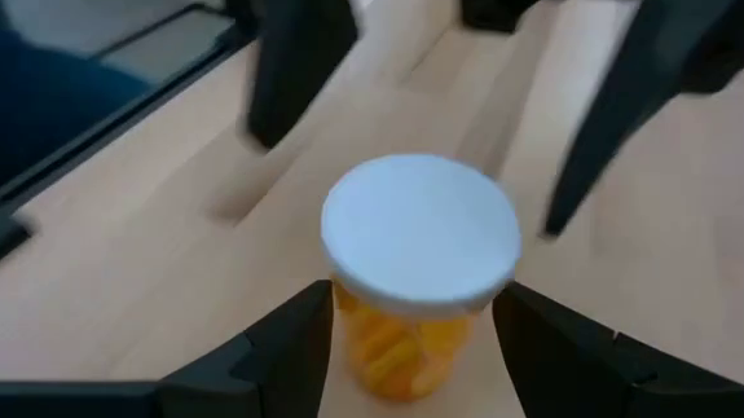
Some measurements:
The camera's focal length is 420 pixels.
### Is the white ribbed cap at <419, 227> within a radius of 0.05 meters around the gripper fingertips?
yes

